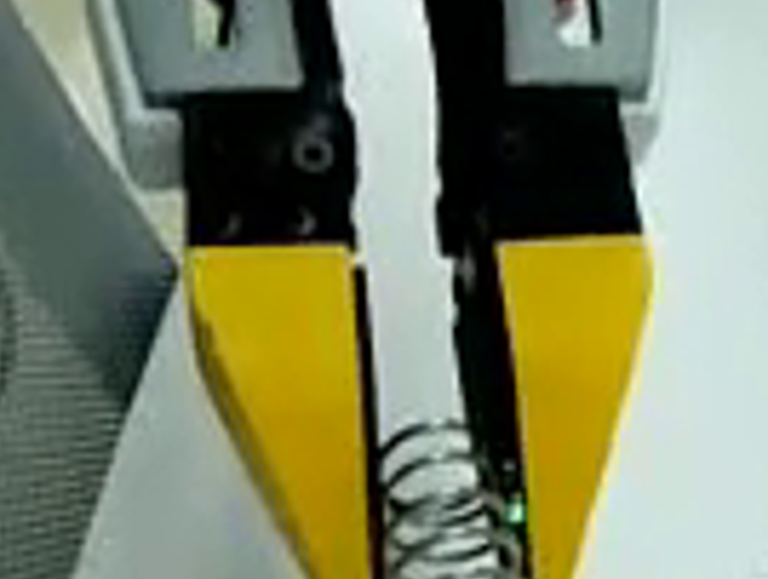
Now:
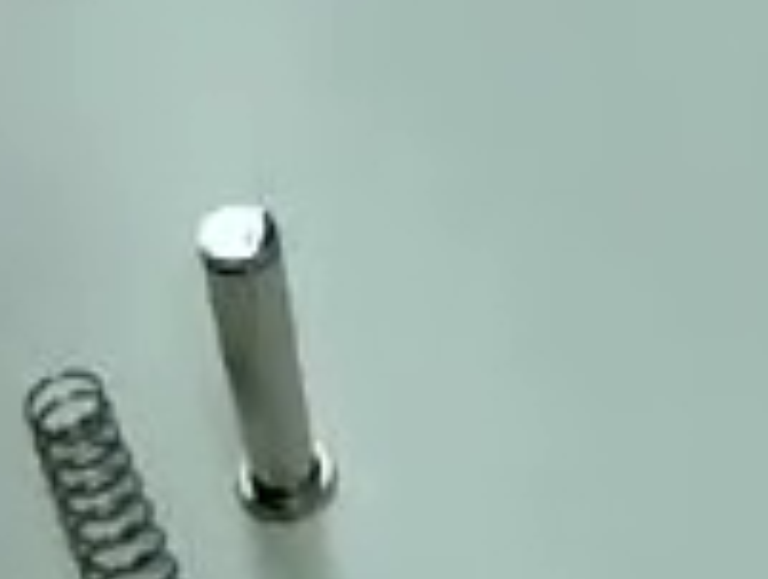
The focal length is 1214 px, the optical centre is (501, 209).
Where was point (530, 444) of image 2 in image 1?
out of view
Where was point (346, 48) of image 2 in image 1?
out of view
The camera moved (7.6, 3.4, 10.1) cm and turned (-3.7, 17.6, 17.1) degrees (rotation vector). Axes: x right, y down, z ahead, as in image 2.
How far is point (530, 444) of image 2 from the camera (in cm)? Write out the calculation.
Same point in image 1: out of view, so can't triangulate
Depth by eye ≈ 21.0 cm
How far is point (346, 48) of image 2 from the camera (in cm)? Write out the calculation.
Same point in image 1: out of view, so can't triangulate
Depth by eye ≈ 30.6 cm
